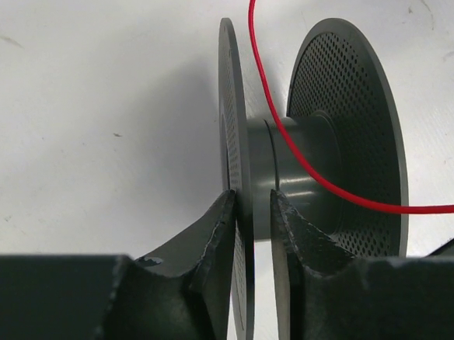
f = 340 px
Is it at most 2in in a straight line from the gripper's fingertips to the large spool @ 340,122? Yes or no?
no
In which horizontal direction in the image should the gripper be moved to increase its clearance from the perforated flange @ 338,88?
left
